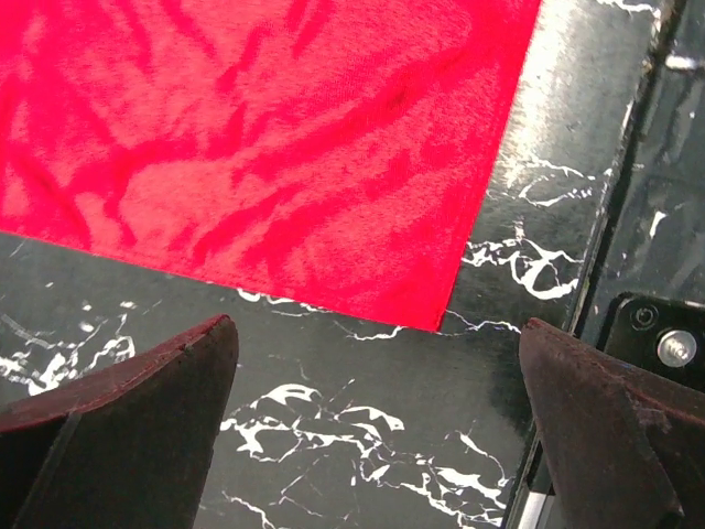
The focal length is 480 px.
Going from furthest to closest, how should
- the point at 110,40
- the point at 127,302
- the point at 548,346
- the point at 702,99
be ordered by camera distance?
the point at 127,302
the point at 110,40
the point at 702,99
the point at 548,346

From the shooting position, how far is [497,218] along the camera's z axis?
0.775 ft

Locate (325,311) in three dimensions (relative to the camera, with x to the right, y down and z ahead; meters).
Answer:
(-0.014, 0.025, 0.256)

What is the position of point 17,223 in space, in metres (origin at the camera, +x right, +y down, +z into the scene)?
(-0.177, -0.022, 0.262)

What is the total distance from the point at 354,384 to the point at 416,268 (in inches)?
2.91

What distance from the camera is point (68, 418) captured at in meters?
0.075

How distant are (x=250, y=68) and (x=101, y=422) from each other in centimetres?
19.4

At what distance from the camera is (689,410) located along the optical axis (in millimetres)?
72

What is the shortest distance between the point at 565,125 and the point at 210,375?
7.69 inches

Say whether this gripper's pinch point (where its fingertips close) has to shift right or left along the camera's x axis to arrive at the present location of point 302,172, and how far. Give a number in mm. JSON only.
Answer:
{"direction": "left", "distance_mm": 33}

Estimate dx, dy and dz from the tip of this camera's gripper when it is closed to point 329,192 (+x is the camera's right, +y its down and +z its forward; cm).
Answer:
(-1.9, -5.5, 9.3)

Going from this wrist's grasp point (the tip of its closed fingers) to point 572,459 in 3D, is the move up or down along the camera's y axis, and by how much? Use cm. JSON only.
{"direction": "down", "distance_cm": 2.6}

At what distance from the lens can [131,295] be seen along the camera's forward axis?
0.265 metres

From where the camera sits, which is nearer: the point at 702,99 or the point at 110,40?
the point at 702,99

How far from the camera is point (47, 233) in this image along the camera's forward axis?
26.1cm

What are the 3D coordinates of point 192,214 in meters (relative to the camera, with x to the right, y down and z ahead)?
(-0.082, -0.026, 0.252)

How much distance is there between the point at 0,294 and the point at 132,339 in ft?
0.250

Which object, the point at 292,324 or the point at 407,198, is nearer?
the point at 407,198

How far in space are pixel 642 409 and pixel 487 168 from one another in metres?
0.172

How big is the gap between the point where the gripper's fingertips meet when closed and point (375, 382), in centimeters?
12.2

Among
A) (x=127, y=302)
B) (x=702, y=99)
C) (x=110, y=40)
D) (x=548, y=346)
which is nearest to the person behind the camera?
(x=548, y=346)

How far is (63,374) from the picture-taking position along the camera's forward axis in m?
0.279

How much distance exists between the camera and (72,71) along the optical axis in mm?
243

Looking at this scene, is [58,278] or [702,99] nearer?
[702,99]

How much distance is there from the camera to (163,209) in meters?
0.253

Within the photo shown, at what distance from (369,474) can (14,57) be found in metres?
0.286

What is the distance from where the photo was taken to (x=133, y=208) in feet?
0.833
